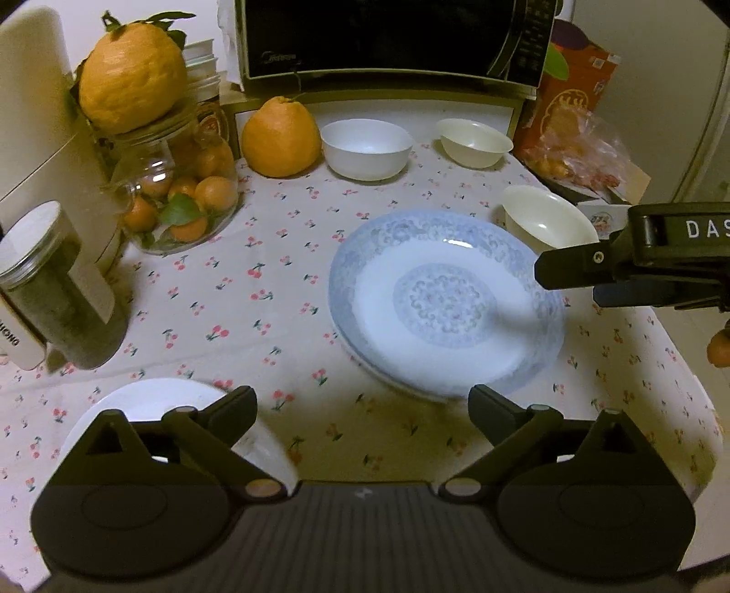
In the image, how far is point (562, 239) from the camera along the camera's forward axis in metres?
0.326

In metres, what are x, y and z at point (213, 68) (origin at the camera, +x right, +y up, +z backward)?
(-0.167, 0.273, -0.284)

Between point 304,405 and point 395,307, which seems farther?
point 395,307

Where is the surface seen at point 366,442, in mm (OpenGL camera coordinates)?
(3, -81, -196)

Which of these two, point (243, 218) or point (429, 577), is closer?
point (429, 577)

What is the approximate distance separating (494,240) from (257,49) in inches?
12.86

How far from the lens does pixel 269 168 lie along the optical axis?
35.6 cm

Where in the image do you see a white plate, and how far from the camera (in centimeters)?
[151,405], 18.2 centimeters

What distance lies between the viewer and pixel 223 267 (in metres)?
0.277

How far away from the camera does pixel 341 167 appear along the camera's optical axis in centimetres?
35.6

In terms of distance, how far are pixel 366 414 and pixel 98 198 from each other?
0.966ft

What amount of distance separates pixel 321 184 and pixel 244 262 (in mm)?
148

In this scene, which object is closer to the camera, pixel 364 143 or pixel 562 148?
pixel 364 143

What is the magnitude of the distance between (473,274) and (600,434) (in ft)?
0.703

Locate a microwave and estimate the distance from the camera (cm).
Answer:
(392,41), 31.5 cm

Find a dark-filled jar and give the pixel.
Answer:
[59, 292]

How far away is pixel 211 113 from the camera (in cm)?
31.5

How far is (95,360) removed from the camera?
0.206m

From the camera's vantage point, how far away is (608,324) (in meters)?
0.267

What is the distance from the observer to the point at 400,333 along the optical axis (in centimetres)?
23.2

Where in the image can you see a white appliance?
[32,119]
